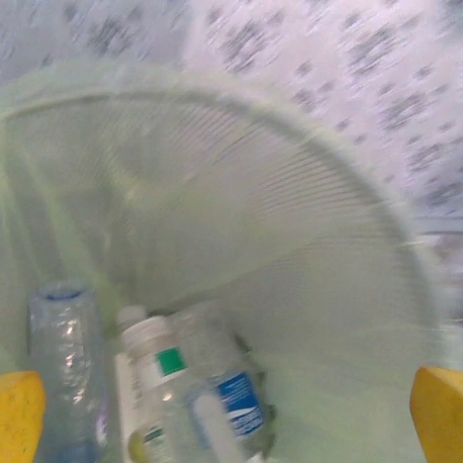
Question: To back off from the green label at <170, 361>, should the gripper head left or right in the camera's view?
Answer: right

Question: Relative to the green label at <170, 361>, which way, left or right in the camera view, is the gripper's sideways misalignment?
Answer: right

